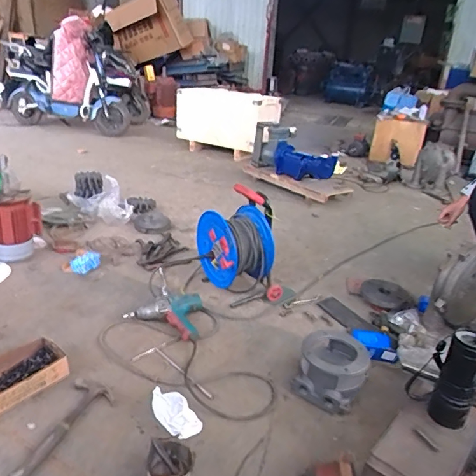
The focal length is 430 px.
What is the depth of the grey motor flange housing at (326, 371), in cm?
131.2
